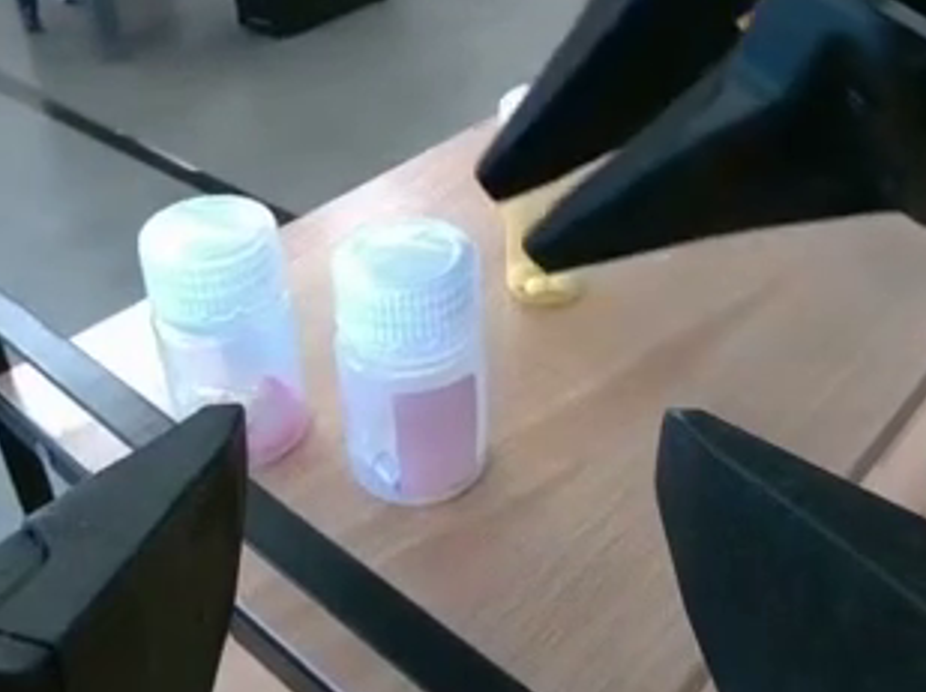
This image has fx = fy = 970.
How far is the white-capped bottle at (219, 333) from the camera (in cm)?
22.5
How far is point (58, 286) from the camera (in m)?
2.184
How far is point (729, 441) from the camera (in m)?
0.095
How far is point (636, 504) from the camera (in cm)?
22.3
